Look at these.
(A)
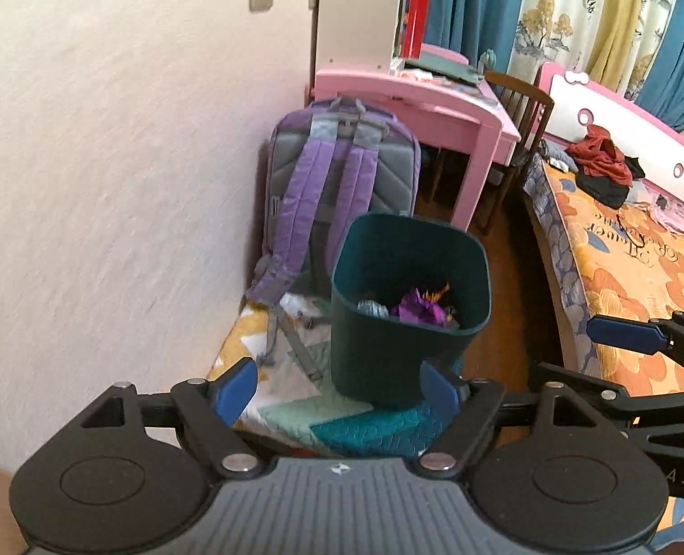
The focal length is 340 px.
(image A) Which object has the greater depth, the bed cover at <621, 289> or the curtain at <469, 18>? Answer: the curtain
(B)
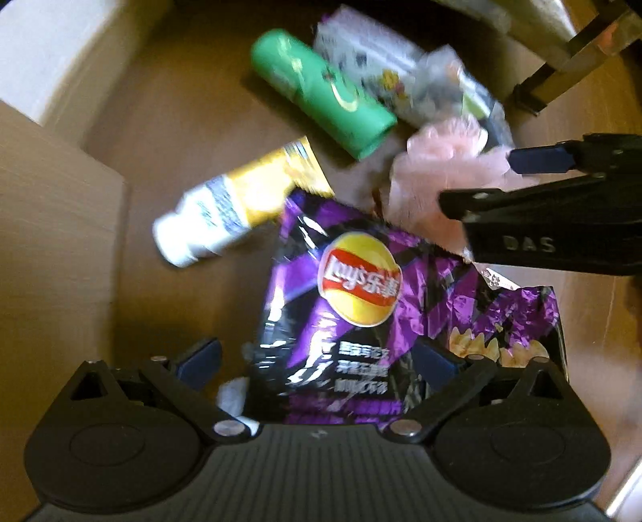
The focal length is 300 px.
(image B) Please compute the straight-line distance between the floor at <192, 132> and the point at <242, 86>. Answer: 6.1cm
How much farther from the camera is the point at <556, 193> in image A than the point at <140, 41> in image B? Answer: 104.8cm
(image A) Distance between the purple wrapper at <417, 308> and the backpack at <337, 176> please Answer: 28.5cm
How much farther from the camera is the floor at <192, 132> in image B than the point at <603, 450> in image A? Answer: 16.8cm
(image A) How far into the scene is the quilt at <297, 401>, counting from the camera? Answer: 60.3cm
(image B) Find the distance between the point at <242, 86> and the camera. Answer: 22.4cm
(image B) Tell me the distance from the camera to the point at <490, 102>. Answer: 18.2cm
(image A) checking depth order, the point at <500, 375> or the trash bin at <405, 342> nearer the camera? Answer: the trash bin at <405, 342>
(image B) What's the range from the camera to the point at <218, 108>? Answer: 22.0cm
